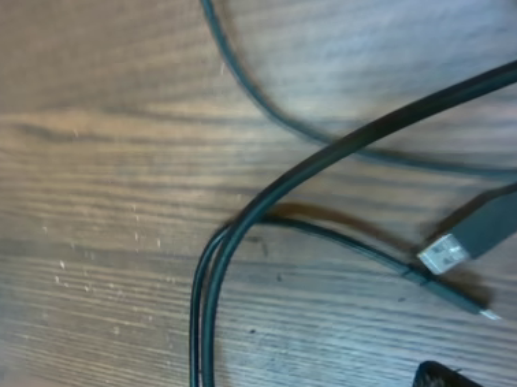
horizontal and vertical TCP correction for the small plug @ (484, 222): right by 106 mm, up by 3 mm
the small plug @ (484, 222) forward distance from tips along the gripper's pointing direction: 76 mm
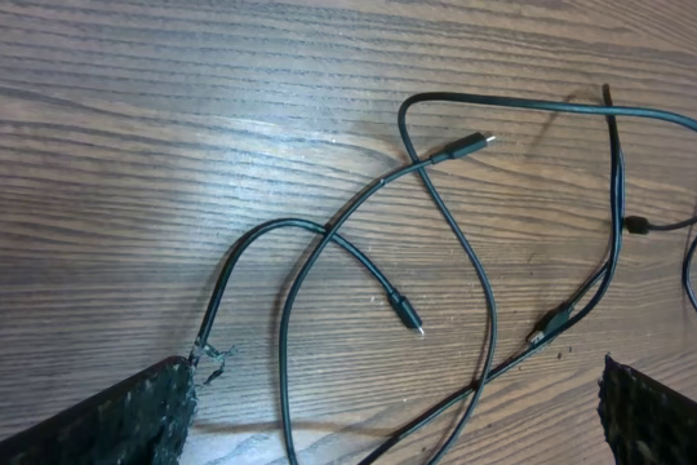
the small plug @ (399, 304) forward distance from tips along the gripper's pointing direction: 141 mm
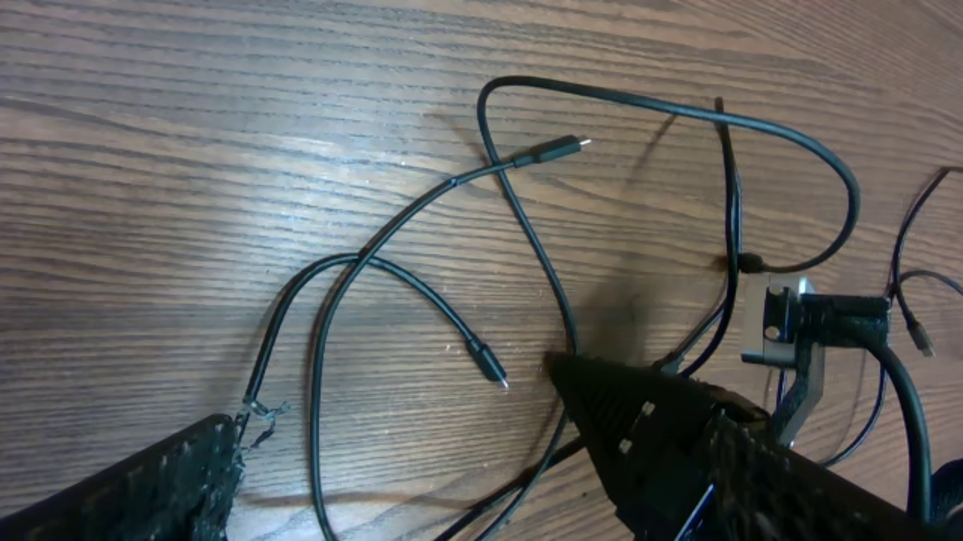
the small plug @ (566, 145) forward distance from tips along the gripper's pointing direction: 205 mm
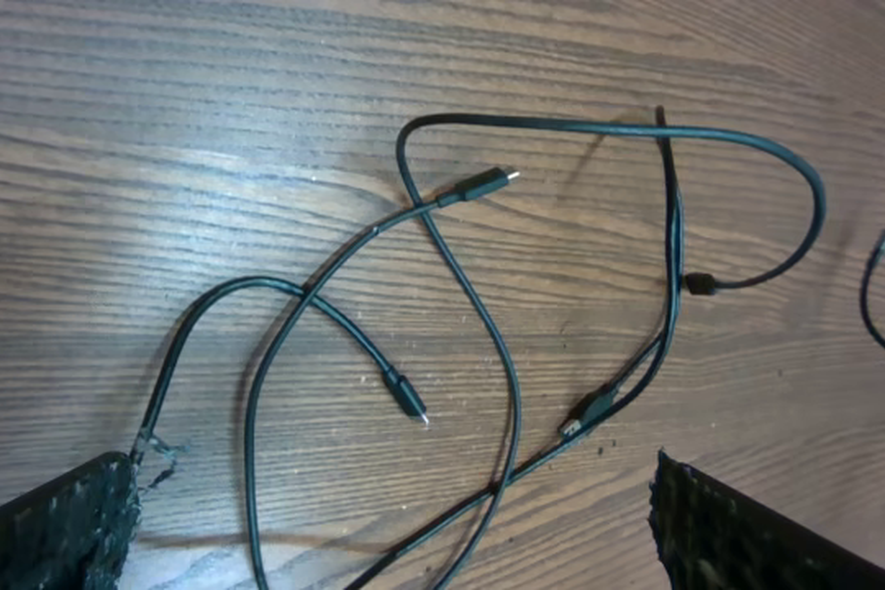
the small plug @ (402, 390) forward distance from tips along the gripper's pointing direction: 141 mm
